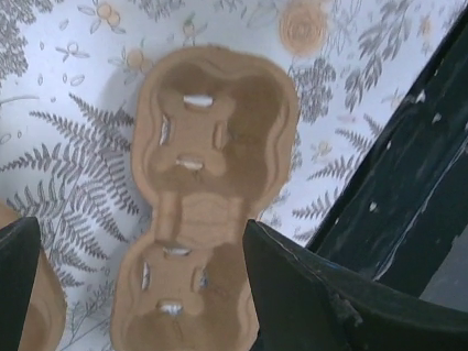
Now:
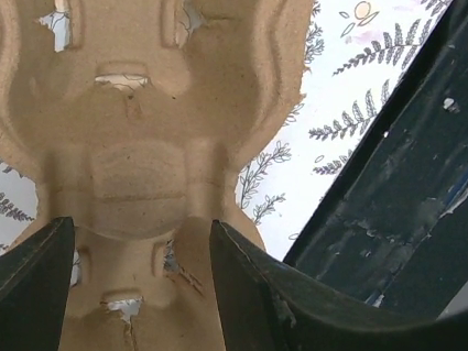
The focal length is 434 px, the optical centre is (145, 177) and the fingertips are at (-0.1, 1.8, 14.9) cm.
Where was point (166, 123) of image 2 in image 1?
[217, 187]
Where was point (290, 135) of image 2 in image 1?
[281, 212]
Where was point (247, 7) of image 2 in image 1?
[262, 132]
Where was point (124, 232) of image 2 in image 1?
[195, 241]
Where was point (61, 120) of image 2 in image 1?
[161, 180]
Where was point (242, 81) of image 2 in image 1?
[258, 169]
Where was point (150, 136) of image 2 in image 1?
[211, 191]
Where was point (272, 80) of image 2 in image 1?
[274, 169]
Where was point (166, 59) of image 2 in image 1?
[214, 155]
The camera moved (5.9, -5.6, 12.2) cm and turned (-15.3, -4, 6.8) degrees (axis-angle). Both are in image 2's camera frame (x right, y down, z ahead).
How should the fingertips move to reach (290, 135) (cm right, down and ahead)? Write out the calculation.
Same point in image 1: (281, 212)
Lens distortion: small
Corrected for the turn = (281, 212) rotated by (15.3, 4, -6.8) degrees = (315, 76)
Parallax in y = 76 − 135 = -59 px
Pixels from centre = 76 − 177 = -101 px
Depth = (focal length × move down − pixels from centre × move ahead) ÷ parallax = (434 × (-5.6) − (-101) × 12.2) ÷ (-59) = (-2430.4 − (-1232.2)) ÷ (-59) = -1198.2 ÷ (-59) = 20.3 cm
Right of the camera = (x − centre x) × depth ÷ focal length = (290 − 145) × 20.3 ÷ 434 = 6.8 cm
Down from the camera = (y − centre y) × depth ÷ focal length = (135 − 177) × 20.3 ÷ 434 = -2.0 cm
Offset = (right, down, depth) − fingertips = (6.8, -2.0, 20.3) − (-0.1, 1.8, 14.9) = (6.9, -3.8, 5.4) cm
Is that point where the fingertips would close? no
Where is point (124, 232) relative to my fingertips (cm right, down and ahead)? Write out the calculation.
Same point in image 1: (195, 241)
Lens distortion: small
Corrected for the turn = (195, 241) rotated by (15.3, 4, -6.8) degrees = (226, 116)
Parallax in y = 116 − 232 = -116 px
Pixels from centre = 116 − 177 = -61 px
Depth = (focal length × move down − pixels from centre × move ahead) ÷ parallax = (434 × (-5.6) − (-61) × 12.2) ÷ (-116) = (-2430.4 − (-744.2)) ÷ (-116) = -1686.2 ÷ (-116) = 14.5 cm
Right of the camera = (x − centre x) × depth ÷ focal length = (124 − 145) × 14.5 ÷ 434 = -0.7 cm
Down from the camera = (y − centre y) × depth ÷ focal length = (232 − 177) × 14.5 ÷ 434 = 1.8 cm
Offset = (right, down, depth) − fingertips = (-0.7, 1.8, 14.5) − (-0.1, 1.8, 14.9) = (-0.6, 0.0, -0.4) cm
Is that point where the fingertips would close? yes
